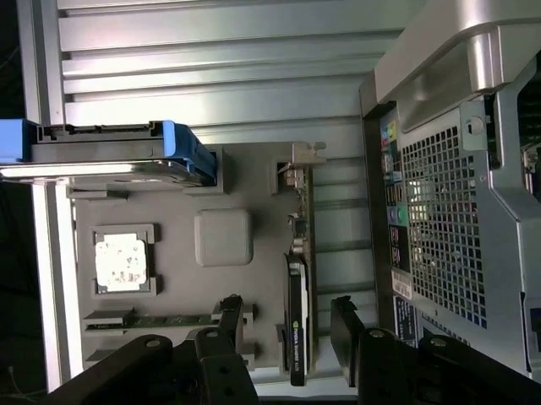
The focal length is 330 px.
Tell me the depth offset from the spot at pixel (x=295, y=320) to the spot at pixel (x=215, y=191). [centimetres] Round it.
Approx. 4 cm.
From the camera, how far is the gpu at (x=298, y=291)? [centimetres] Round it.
Approx. 23 cm.
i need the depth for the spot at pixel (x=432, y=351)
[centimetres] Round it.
Approx. 9 cm.
